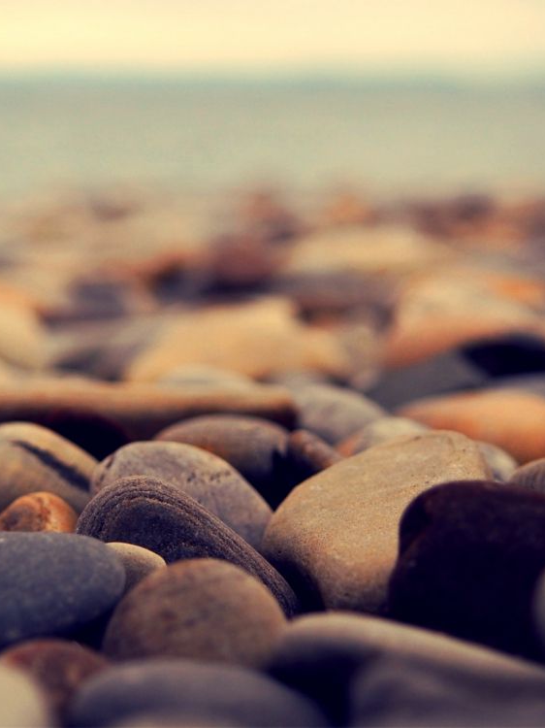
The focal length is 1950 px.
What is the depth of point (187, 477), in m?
0.56
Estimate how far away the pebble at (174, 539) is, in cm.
51.6
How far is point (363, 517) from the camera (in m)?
0.53
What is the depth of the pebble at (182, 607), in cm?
47.5
